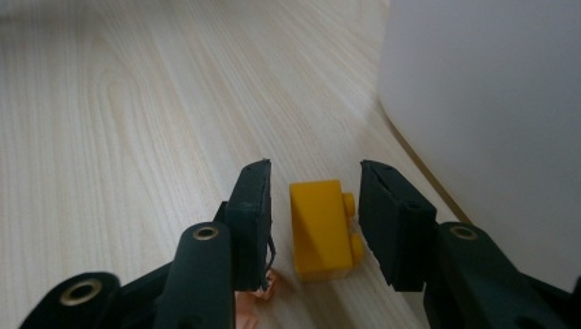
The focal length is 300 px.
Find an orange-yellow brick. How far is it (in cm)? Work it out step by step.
Location: (328, 248)
Edge pixels: (293, 232), (348, 228)
Size in pixels = √((348 − 293)² + (232 − 228)²) = 55 px
Physical size ≈ 1.9 cm
Distance = focal length × physical size ÷ size in pixels = 300 × 1.9 ÷ 55 = 10.4 cm
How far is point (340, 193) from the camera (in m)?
0.10
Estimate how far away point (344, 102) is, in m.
0.17
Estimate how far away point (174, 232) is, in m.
0.14
